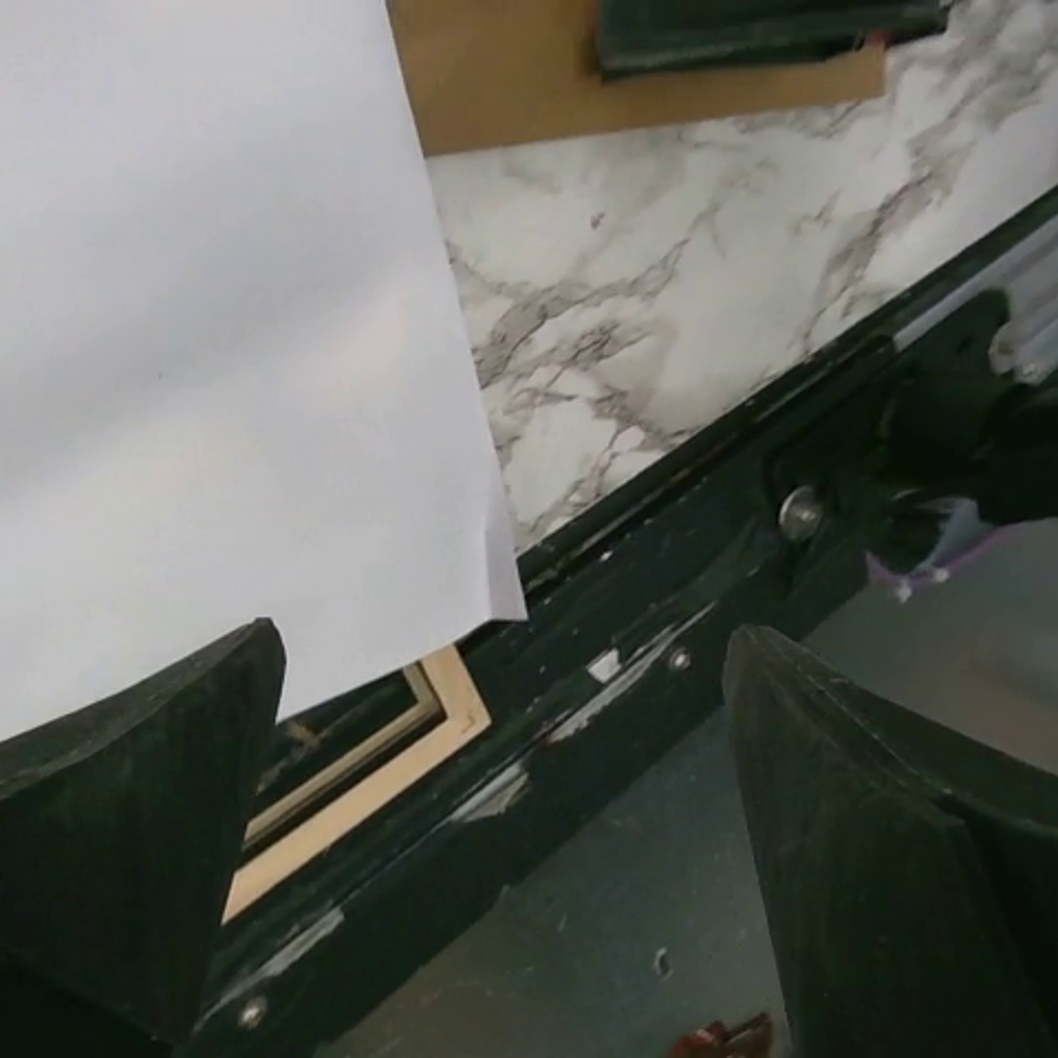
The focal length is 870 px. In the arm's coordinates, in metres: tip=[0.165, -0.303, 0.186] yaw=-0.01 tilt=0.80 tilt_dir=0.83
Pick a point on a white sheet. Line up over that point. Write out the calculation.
White sheet: at (157, 395)
Going straight down, the gripper lands at: (229, 468)
Error right in the picture: about -0.019 m
Error up in the picture: about 0.026 m
Picture right, in the arm's axes = (cos(yaw), sin(yaw)) = (cos(-0.01), sin(-0.01)) = (1.000, -0.010)
Picture up, in the arm's axes = (-sin(yaw), cos(yaw)) = (0.010, 1.000)
Move = error right * picture right + error up * picture up = -0.019 * (1.000, -0.010) + 0.026 * (0.010, 1.000) = (-0.019, 0.026) m
Goal = tip + move = (0.165, -0.303) + (-0.019, 0.026) = (0.146, -0.277) m
Length of the move = sqrt((-0.019)^2 + 0.026^2) = 0.032 m
Lined up to begin with (within 0.02 m)? 0.032 >= 0.02, so no
